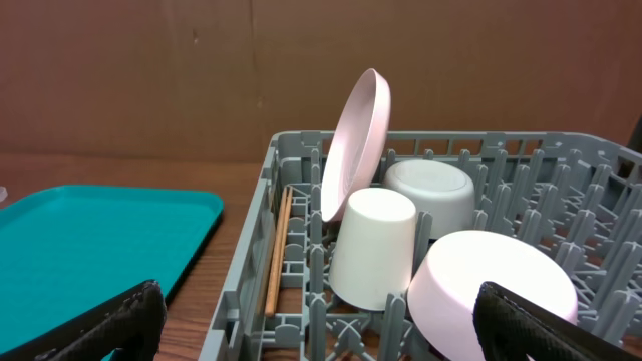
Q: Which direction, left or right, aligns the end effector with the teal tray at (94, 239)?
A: left
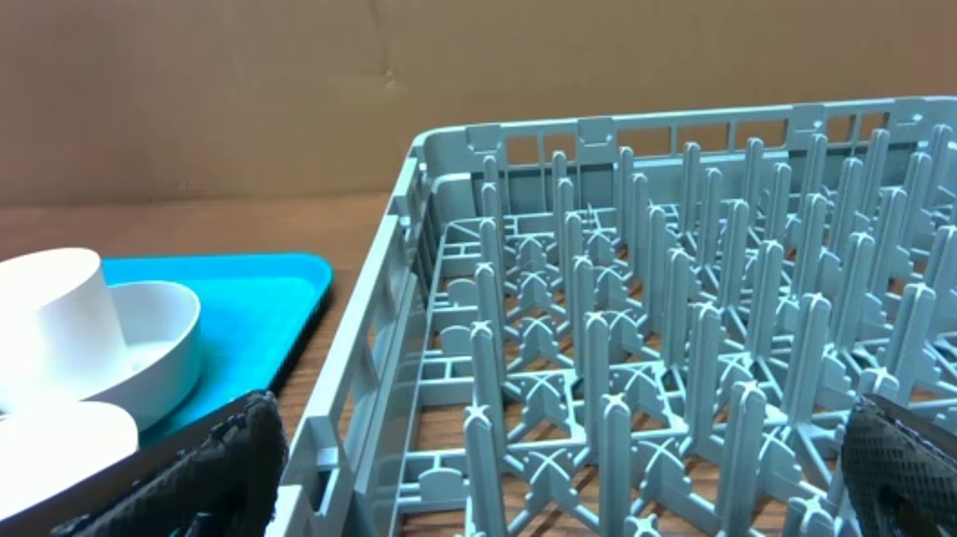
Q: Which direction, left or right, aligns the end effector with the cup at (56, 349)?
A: left
